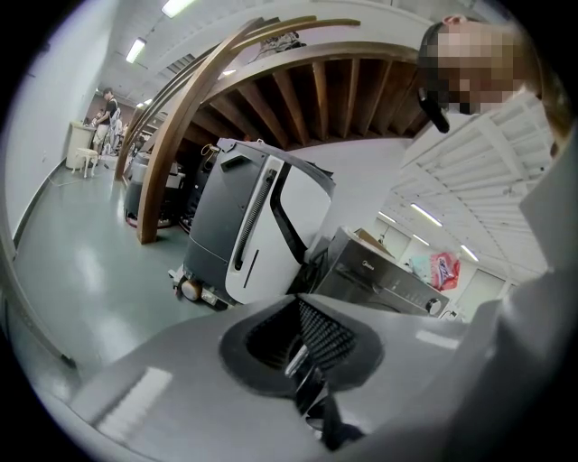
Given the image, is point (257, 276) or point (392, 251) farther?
point (392, 251)

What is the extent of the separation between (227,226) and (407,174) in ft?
11.330

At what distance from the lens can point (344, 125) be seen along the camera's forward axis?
4.258 feet

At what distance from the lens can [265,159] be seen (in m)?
0.564

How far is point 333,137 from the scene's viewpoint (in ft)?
5.269

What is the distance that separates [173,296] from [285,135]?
2.029m

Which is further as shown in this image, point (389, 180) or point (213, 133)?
point (389, 180)

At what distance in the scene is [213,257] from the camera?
651 millimetres

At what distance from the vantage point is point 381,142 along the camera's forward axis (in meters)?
1.507

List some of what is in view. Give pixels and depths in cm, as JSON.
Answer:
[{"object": "washing machine", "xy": [380, 283], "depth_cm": 42.0}, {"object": "curved wooden beam", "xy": [180, 135], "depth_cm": 73.2}, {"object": "grey-and-white floor machine", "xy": [253, 226], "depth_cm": 61.0}]

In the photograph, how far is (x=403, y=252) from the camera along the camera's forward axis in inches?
204.22

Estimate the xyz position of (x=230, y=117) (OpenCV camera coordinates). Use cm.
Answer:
(-59.0, -104.8, 100.0)

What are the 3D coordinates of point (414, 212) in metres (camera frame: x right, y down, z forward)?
(3.967, -0.530, 3.578)

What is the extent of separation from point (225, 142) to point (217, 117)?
0.896 m

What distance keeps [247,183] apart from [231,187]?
0.264 feet

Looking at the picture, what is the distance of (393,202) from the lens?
3.979 m

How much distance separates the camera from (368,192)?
165.9 centimetres

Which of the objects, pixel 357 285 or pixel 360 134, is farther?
pixel 360 134
